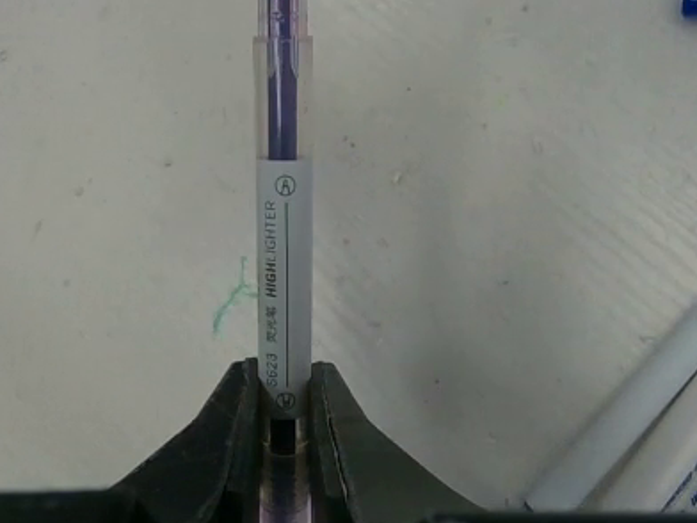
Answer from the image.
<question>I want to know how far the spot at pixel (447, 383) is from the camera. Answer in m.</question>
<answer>0.197 metres, roughly.</answer>
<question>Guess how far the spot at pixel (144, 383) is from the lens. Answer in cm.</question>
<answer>That's 22.5 centimetres.</answer>
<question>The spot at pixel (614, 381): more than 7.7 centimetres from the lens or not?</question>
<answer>Yep</answer>
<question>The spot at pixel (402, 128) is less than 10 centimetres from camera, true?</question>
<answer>Nope</answer>
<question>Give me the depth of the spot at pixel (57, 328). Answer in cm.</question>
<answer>Roughly 23.6 centimetres.</answer>
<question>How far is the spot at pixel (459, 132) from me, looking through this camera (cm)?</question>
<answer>19.9 centimetres or so.</answer>
